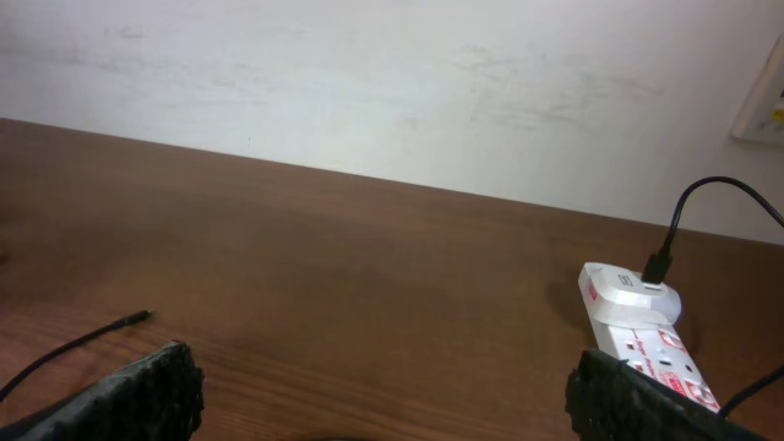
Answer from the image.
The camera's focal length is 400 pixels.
In the left-right direction, the white adapter at (x=632, y=308) is displaced from the claw by 7.9 inches right.
To be level with the white adapter at (x=632, y=308), the gripper must still advance 7.7 inches.
